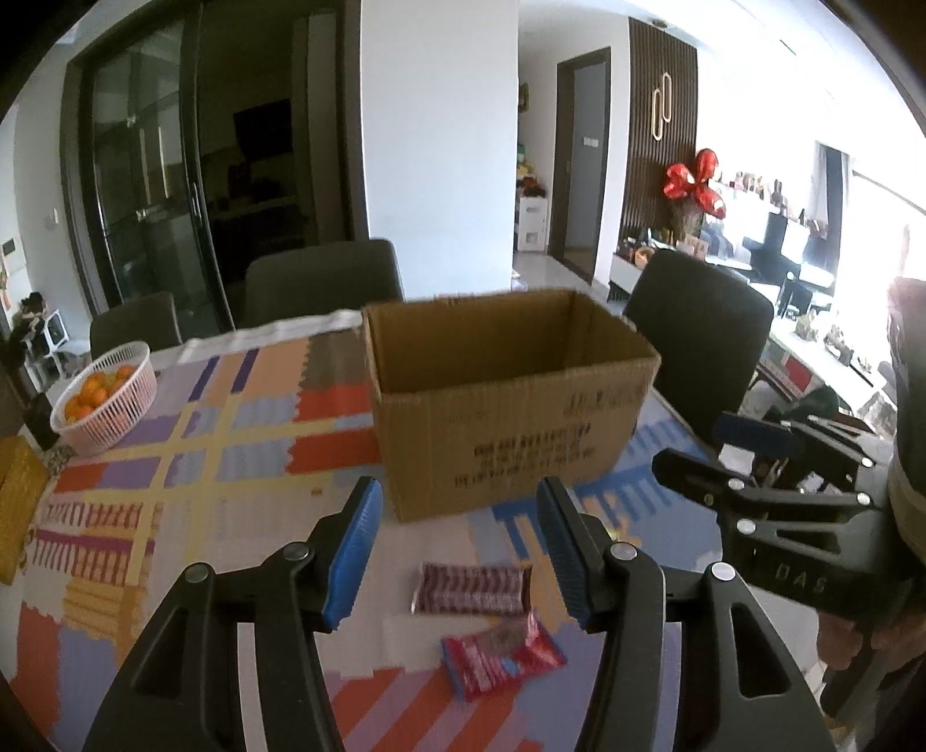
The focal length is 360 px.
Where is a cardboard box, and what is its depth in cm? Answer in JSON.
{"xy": [496, 393], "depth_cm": 23.2}
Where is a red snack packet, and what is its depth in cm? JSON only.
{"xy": [496, 659], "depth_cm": 20.0}
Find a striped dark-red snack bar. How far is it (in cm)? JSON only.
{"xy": [448, 588], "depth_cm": 25.5}
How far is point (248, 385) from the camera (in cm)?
48.0
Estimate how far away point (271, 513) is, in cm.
31.1
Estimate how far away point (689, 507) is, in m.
0.307
